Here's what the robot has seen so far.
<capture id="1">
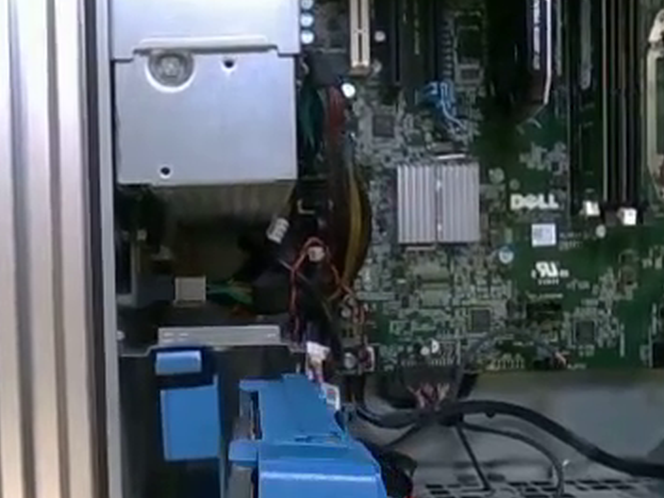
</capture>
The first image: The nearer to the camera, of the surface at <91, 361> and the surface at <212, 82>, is the surface at <212, 82>.
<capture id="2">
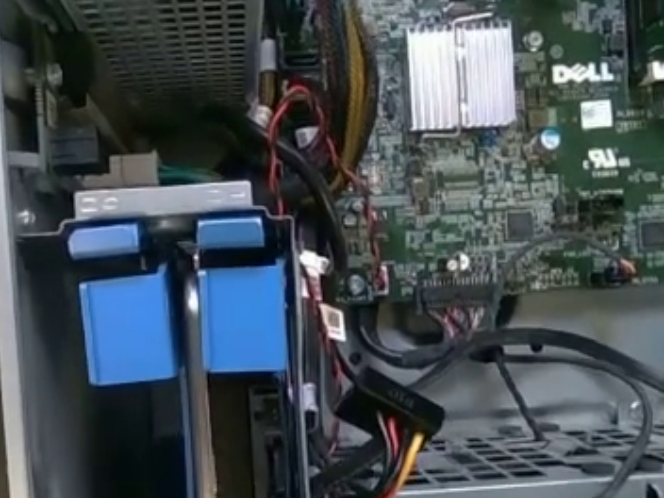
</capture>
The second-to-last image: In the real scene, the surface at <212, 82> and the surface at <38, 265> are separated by 204mm, point to point.
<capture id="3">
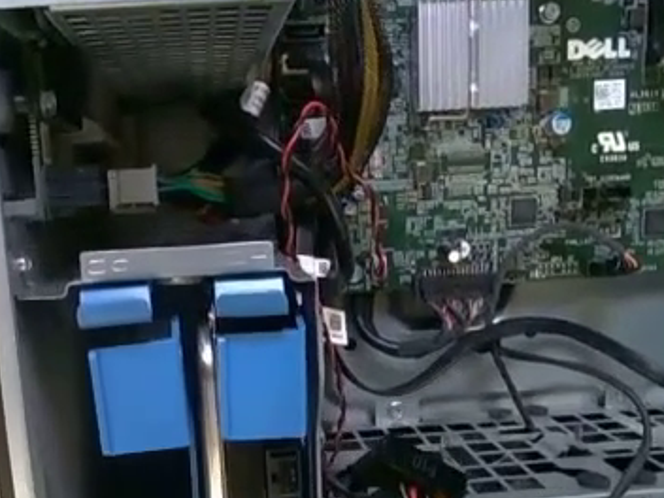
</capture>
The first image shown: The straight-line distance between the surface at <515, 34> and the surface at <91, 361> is 277mm.
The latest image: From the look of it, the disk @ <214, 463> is 179mm from the camera.
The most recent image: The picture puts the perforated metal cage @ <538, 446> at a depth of 300mm.
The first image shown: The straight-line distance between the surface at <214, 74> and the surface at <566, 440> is 283mm.
